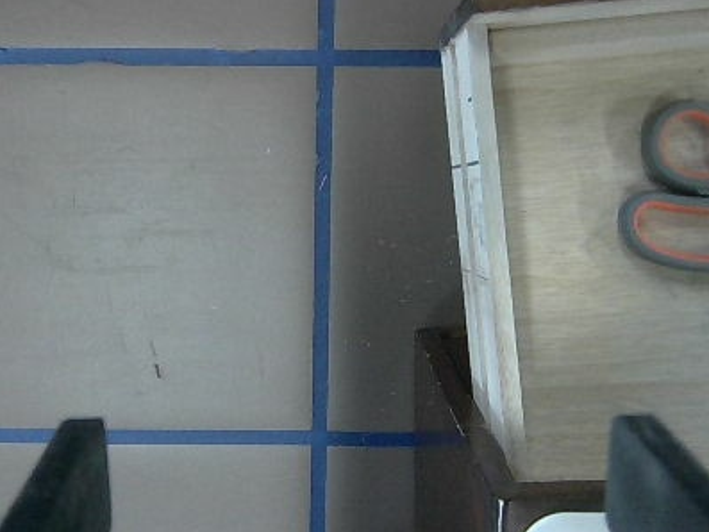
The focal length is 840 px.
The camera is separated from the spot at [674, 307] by 401 millimeters.
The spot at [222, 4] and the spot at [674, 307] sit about 291 millimeters from each other.
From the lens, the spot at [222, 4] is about 473 millimeters away.
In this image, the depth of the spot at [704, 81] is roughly 397 millimeters.
